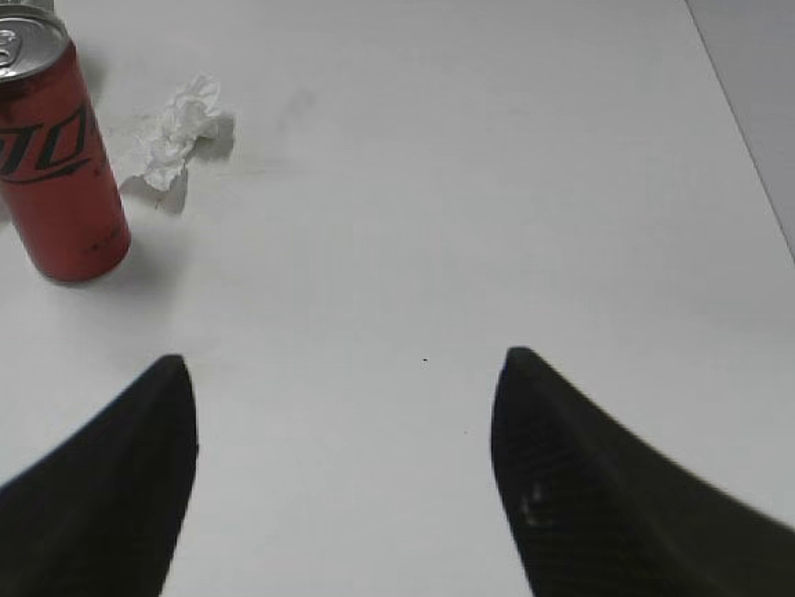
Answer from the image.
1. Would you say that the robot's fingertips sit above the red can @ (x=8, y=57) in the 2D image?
no
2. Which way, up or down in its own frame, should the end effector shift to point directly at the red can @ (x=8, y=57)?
up
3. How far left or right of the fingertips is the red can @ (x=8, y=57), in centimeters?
13.5 centimetres left
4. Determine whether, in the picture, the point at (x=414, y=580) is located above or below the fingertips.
below
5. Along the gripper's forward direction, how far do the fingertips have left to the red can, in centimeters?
19.3 centimetres
